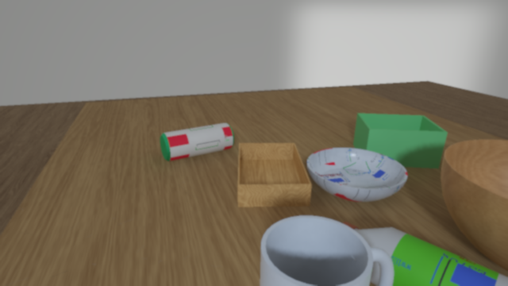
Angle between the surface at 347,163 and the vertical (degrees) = 45
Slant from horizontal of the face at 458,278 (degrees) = 31
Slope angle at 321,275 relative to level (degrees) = 90
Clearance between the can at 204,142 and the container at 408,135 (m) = 0.25
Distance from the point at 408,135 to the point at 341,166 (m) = 0.13
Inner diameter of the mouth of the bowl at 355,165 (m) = 0.14
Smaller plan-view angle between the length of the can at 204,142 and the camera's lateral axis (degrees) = 30
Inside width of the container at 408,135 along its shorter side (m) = 0.09
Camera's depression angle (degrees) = 21
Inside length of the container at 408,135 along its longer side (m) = 0.12
